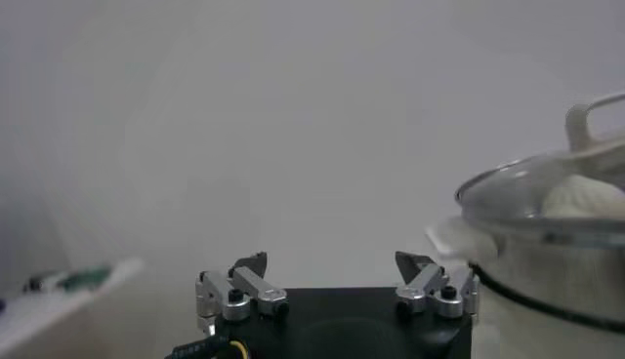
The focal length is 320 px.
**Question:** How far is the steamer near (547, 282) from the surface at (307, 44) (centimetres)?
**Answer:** 53.5 cm.

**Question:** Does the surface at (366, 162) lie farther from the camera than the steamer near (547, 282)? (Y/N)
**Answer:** Y.

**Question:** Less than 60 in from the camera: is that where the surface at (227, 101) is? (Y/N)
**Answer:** Y.

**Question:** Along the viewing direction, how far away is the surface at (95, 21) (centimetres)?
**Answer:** 62.4 cm.

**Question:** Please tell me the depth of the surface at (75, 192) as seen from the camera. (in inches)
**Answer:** 26.1 in.

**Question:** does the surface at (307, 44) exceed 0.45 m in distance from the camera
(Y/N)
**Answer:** Y.

